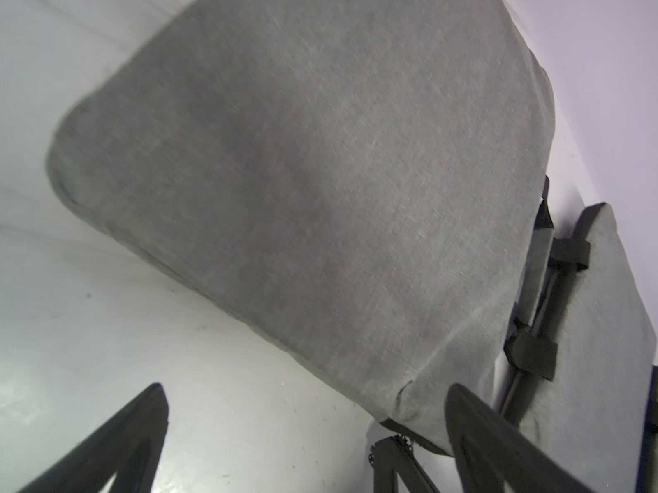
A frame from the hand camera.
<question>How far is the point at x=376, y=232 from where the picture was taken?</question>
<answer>153 millimetres.</answer>
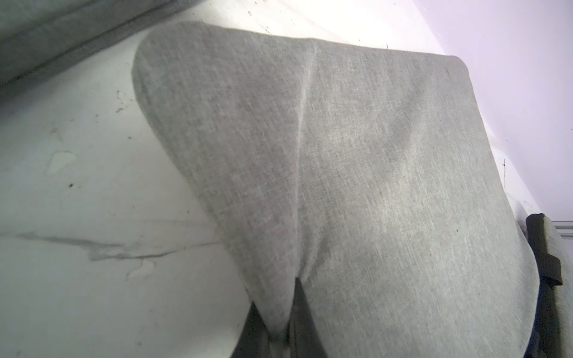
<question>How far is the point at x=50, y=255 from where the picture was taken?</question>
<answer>82 millimetres.</answer>
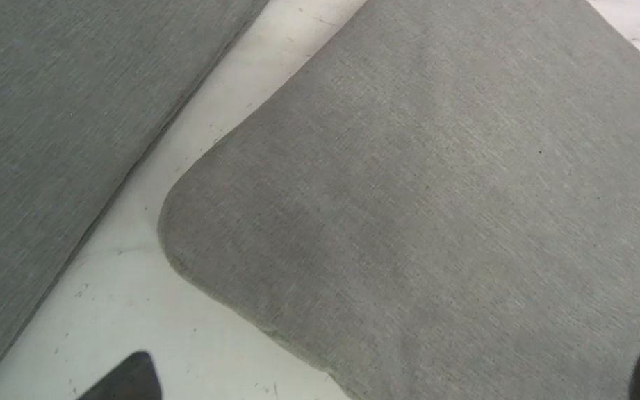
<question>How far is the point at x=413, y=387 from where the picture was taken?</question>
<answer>251 millimetres.</answer>
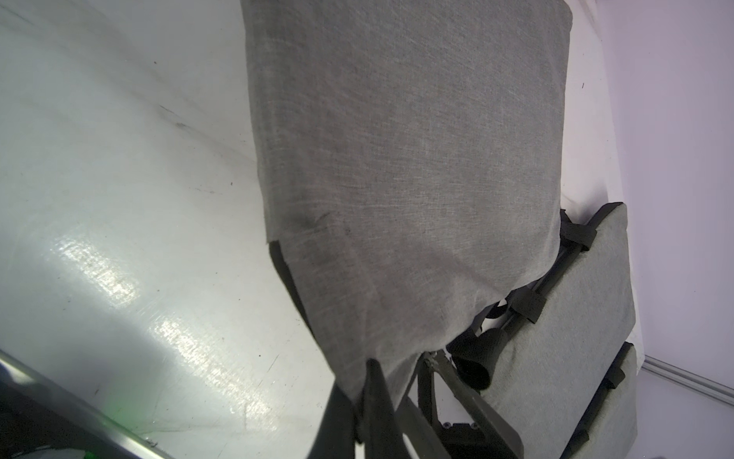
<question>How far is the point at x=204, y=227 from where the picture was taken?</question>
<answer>182 millimetres.</answer>
